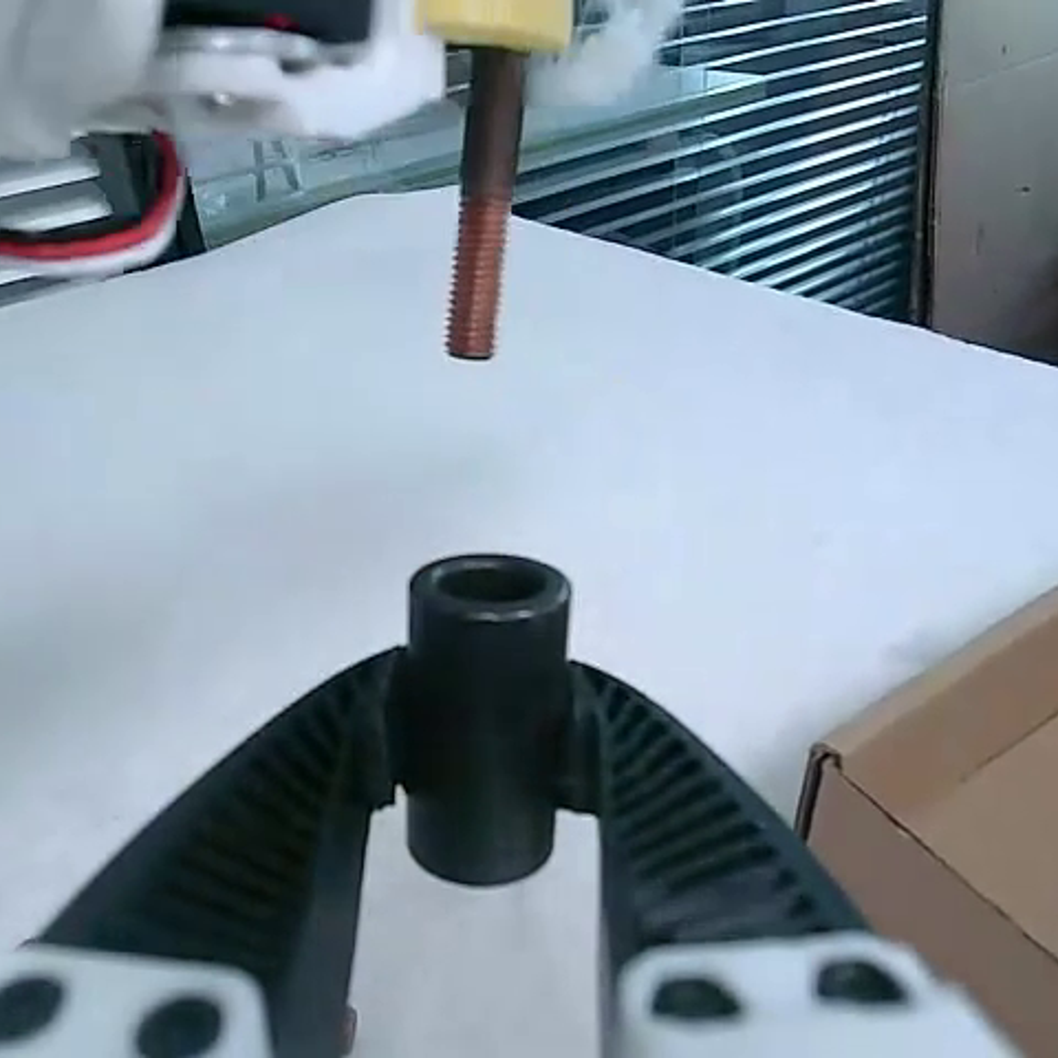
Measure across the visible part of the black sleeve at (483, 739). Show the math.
True size ~ 4.2 cm
Endpoints: (483, 556), (483, 884)
Size in the image = 884 - 556 = 328 px
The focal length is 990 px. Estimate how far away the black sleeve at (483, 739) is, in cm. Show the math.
Depth = focal length * true size / size in the image = 990 * 4.2 / 328 = 12.7 cm
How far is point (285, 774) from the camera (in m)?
0.105
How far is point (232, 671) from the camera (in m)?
0.277
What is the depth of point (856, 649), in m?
0.280
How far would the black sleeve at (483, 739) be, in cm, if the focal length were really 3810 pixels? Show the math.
Depth = focal length * true size / size in the image = 3810 * 4.2 / 328 = 48.8 cm
